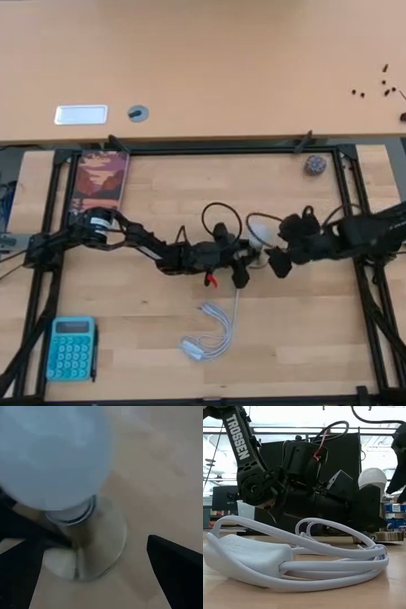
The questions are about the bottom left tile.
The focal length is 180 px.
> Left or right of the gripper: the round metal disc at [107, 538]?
Right.
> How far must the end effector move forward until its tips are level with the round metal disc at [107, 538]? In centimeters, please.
8.8 centimeters.
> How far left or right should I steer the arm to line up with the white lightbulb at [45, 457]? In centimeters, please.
2.5 centimeters left.
